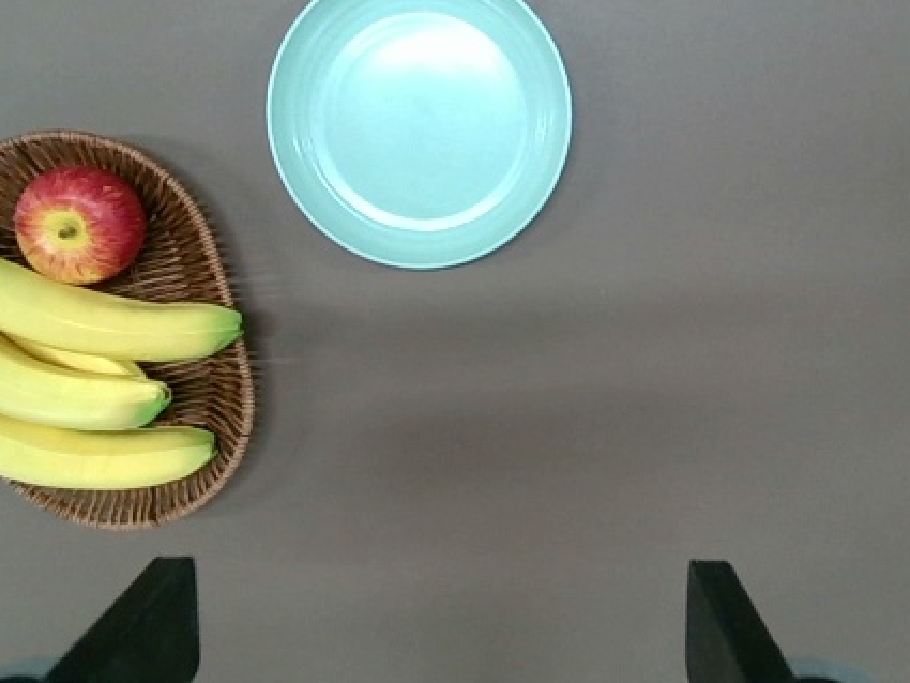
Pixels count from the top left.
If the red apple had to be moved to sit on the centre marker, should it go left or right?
Right

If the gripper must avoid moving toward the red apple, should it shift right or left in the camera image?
Right

